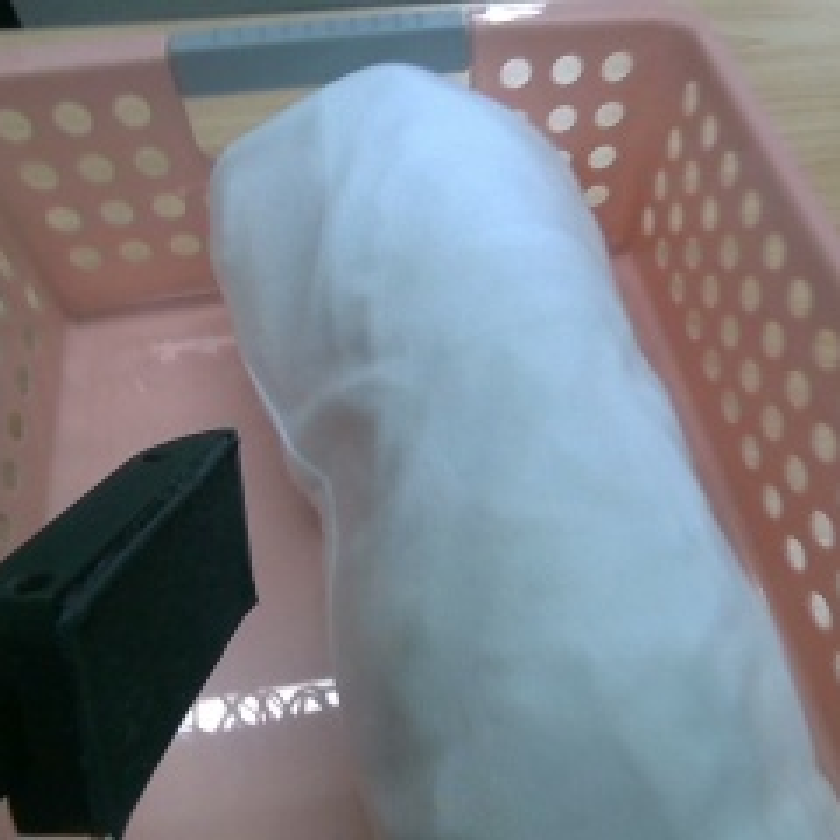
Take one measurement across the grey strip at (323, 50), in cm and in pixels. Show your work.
Physical size ≈ 7.8 cm
Opposite edges: (174, 65), (470, 36)
Size in pixels = sqrt((470 - 174)^2 + (65 - 36)^2) = 297 px
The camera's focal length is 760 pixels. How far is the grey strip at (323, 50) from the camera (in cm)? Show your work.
Depth = focal length * physical size / size in pixels = 760 * 7.8 / 297 = 20.0 cm
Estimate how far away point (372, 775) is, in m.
0.13
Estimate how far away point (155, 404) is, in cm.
23.3
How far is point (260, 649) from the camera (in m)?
0.20
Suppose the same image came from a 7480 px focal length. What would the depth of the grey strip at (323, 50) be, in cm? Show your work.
Depth = focal length * physical size / size in pixels = 7480 * 7.8 / 297 = 196.4 cm
